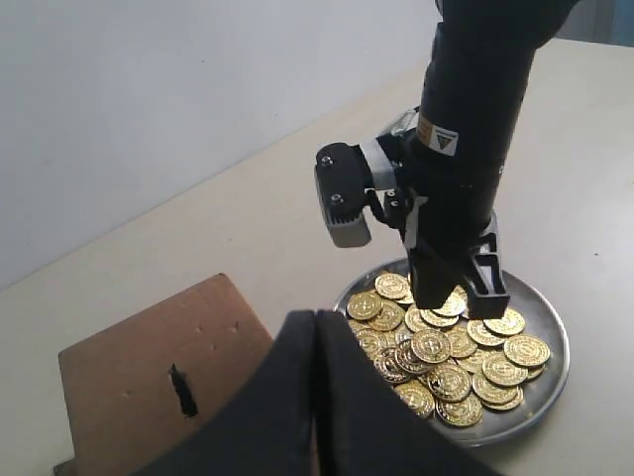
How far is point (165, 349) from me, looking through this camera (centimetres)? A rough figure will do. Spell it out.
thirty-four centimetres
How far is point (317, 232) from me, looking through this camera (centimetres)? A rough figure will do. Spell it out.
fifty-nine centimetres
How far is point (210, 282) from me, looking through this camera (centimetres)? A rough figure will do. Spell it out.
thirty-nine centimetres
